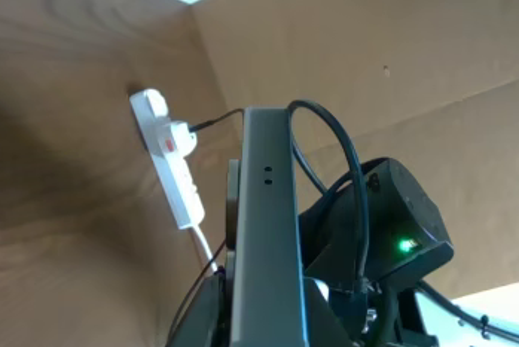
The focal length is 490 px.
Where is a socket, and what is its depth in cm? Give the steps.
Location: (170, 154)
Endpoints: (150, 88), (202, 220)
Apparent size = √((202 − 150)² + (220 − 88)²) = 142 px
Actual size ≈ 20.7 cm
Depth = focal length × actual size / apparent size = 490 × 20.7 / 142 = 71.4 cm
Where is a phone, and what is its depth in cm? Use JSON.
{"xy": [269, 237], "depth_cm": 8.8}
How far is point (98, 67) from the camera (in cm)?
63.8
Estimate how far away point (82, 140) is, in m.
0.549
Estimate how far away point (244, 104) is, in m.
1.097
